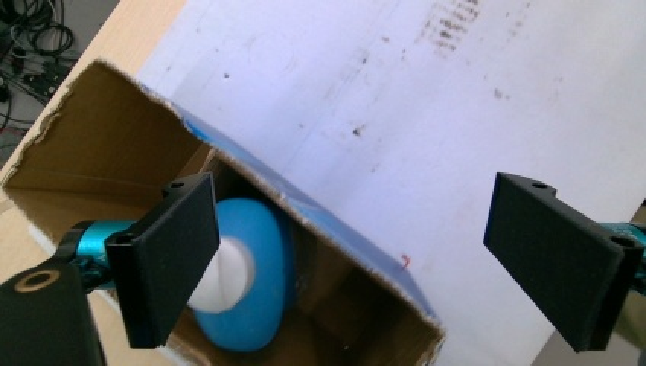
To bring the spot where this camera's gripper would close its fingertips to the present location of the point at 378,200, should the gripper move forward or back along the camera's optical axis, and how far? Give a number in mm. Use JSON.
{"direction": "forward", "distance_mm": 210}

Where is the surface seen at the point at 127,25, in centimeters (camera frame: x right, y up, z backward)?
(-23.6, 19.0, -39.4)

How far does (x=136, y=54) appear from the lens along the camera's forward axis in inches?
15.23

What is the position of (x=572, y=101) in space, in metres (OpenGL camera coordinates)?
(0.239, 0.079, -0.314)

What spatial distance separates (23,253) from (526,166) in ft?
1.80

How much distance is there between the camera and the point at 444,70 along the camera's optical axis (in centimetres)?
33.0

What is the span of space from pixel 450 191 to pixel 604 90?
0.17 metres

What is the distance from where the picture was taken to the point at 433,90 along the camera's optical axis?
32.9cm

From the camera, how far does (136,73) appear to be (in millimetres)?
368

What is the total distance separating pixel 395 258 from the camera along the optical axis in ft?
1.04

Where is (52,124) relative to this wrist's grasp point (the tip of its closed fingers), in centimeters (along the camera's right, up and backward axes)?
(-17.1, 4.3, -8.2)

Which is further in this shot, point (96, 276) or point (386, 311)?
point (386, 311)

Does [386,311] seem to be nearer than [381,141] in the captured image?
Yes

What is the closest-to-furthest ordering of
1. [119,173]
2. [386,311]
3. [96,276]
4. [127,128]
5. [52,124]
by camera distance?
[96,276], [52,124], [127,128], [119,173], [386,311]

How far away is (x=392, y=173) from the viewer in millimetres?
325

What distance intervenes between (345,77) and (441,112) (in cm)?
10.3

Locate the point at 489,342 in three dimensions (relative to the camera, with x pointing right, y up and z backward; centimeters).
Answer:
(15.2, -14.5, -30.0)

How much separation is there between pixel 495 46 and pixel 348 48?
14.7 centimetres

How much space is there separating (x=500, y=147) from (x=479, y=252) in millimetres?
103

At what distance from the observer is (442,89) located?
328 mm

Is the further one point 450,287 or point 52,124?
point 450,287

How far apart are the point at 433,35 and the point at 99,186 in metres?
0.33

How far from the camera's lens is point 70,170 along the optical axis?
0.23 metres

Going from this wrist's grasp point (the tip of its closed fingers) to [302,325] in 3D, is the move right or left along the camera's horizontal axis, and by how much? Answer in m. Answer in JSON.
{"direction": "left", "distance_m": 0.028}

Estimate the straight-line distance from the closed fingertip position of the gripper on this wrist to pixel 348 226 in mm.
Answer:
207

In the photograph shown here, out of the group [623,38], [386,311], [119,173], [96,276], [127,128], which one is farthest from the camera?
[623,38]

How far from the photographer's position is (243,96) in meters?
0.35
